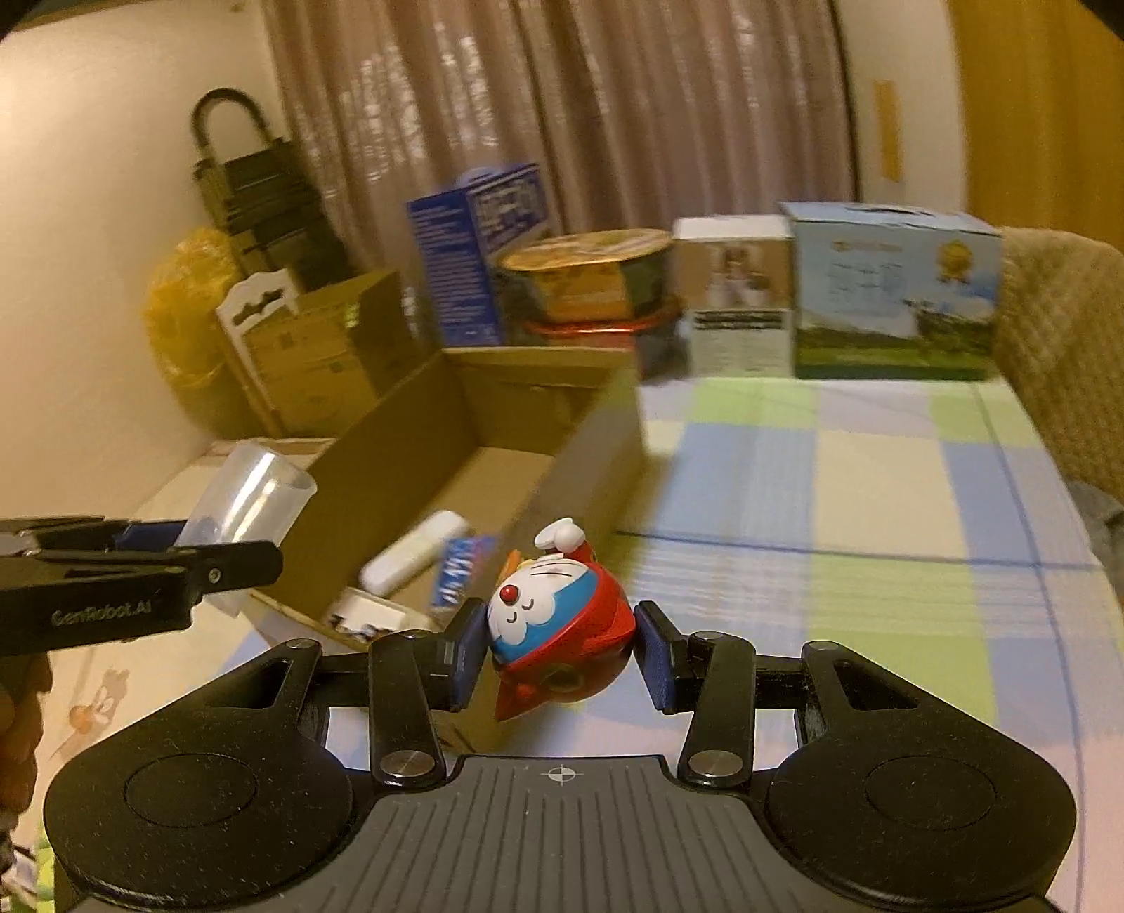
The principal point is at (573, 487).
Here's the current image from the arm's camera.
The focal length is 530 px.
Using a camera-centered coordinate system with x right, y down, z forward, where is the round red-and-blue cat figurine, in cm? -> (-0.1, 3.1, 12.3)
